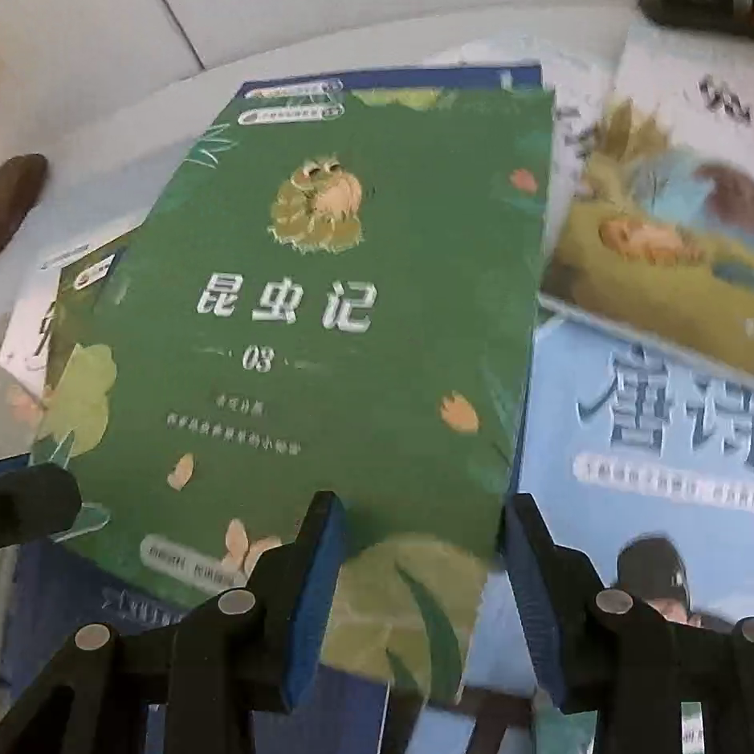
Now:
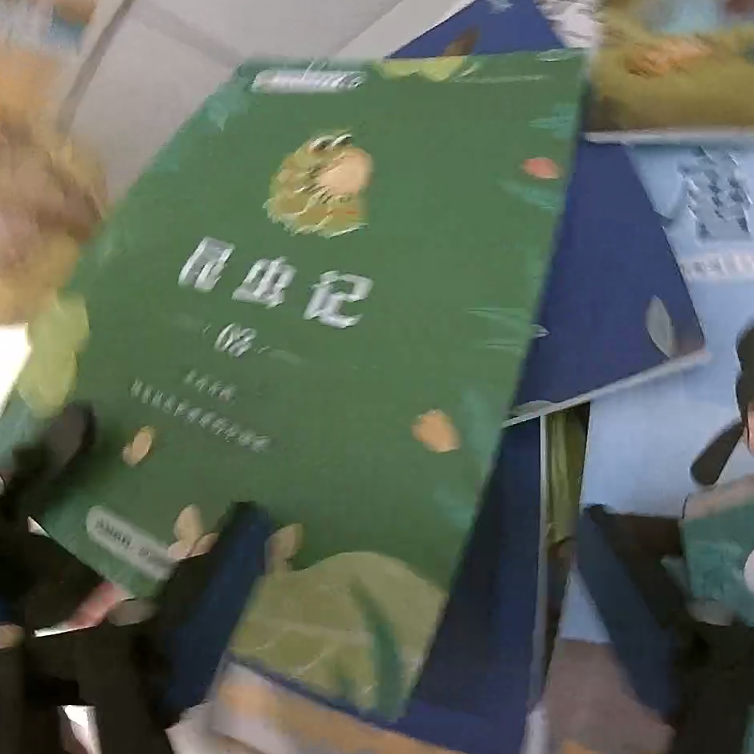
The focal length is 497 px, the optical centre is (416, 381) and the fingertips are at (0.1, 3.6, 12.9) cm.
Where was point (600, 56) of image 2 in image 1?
[575, 207]
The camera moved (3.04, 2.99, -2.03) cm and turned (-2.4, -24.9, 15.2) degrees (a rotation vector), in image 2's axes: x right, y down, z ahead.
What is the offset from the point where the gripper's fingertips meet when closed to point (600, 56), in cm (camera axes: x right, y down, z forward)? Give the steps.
Match in image 1: (575, 207)
Lens distortion: too large to triangulate
Estimated depth: about 14.1 cm
Right of the camera: about 6.6 cm
Down from the camera: about -11.7 cm
From the fingertips = (right, down, depth) - fingertips = (6.6, -11.7, 14.1) - (0.1, 3.6, 12.9) = (6.5, -15.3, 1.2) cm
Is that point where the fingertips would close? no
